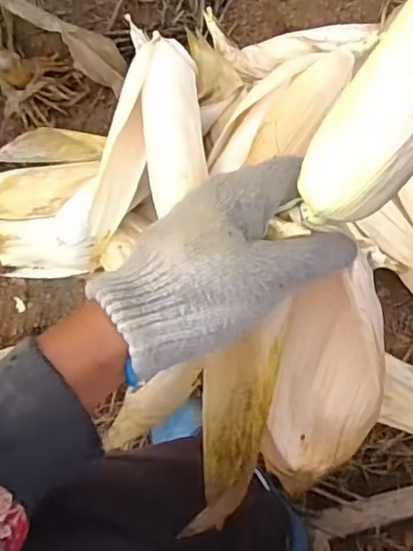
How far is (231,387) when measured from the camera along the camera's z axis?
36.2 cm

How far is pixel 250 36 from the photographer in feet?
2.407

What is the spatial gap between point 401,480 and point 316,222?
45.2cm

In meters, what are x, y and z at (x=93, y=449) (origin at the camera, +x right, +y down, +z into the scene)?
(-0.049, 0.077, 0.283)

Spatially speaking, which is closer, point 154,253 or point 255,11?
point 154,253

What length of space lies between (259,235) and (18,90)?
1.850ft

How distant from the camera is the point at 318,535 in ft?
2.139

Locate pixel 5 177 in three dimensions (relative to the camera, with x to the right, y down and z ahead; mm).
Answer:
(-244, -123, 744)

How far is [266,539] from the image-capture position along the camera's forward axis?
21.83 inches

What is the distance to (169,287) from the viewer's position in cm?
26.8

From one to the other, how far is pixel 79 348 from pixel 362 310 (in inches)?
5.78

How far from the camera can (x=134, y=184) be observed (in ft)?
2.142

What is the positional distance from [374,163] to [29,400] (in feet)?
0.576

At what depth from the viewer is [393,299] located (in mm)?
696

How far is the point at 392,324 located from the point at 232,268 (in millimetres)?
485

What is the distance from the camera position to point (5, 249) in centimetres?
76.3

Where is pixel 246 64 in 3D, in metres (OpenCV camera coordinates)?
(0.050, -0.265, 0.705)

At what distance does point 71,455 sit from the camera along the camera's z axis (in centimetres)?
27.6

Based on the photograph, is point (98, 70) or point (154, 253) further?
point (98, 70)

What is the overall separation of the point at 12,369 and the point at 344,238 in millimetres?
165
